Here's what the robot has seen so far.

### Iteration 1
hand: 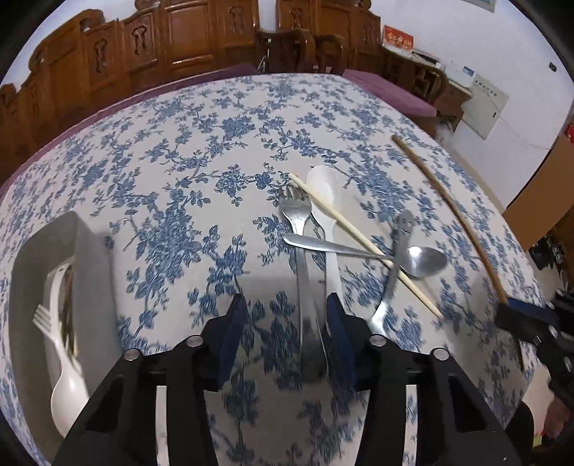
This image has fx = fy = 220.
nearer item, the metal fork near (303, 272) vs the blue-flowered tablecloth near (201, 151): the metal fork

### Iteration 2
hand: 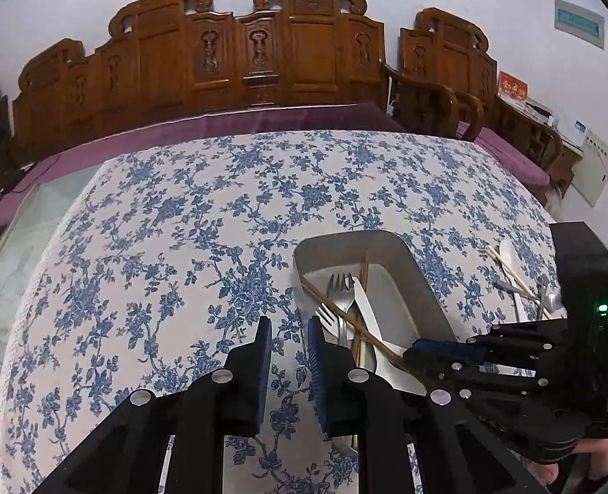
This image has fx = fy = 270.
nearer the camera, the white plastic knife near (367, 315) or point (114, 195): the white plastic knife near (367, 315)
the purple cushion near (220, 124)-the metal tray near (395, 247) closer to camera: the metal tray
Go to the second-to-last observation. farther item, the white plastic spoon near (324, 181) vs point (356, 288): the white plastic spoon near (324, 181)

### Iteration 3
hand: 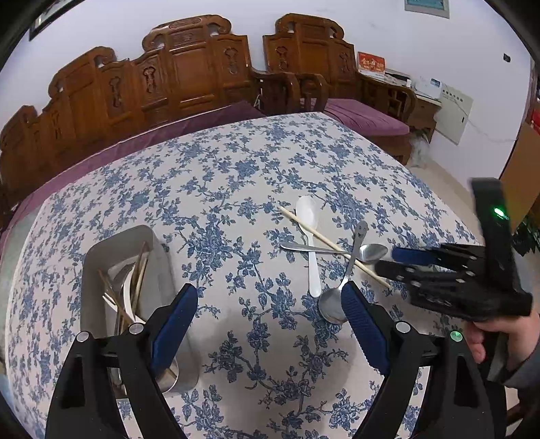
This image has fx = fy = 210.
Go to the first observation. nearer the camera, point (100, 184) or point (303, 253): point (303, 253)

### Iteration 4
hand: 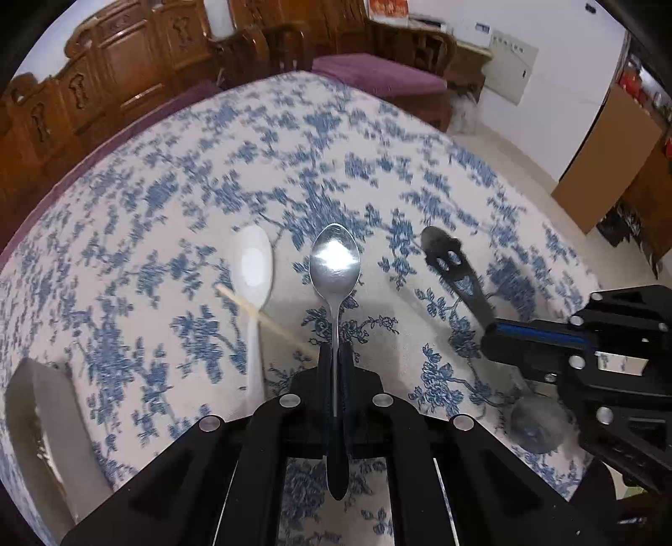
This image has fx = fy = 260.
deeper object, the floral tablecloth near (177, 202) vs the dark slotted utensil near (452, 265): the floral tablecloth
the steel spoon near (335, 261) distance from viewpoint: 15.1 cm
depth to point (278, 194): 23.2 cm
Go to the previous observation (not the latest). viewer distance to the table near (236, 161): 44.0 cm
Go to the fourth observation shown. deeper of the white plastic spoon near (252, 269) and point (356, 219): point (356, 219)

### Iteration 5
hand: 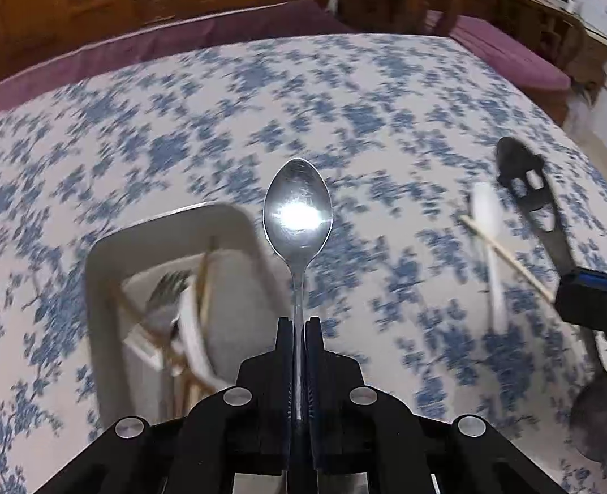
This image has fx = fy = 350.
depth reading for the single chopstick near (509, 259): 28.7 cm
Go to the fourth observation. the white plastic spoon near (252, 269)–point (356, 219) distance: 9.7 cm
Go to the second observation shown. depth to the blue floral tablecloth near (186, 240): 34.0 cm
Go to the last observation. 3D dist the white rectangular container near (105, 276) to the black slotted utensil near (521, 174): 25.8 cm
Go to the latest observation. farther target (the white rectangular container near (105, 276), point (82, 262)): point (82, 262)
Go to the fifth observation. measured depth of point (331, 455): 6.7 cm
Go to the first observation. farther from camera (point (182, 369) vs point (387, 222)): point (387, 222)
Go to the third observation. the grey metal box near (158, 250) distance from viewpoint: 23.4 cm
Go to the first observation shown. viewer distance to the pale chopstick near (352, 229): 19.3 cm
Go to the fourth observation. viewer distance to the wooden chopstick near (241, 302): 17.7 cm
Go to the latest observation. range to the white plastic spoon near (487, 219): 31.3 cm
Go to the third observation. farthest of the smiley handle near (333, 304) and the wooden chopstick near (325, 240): the wooden chopstick
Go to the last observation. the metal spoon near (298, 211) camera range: 14.9 cm
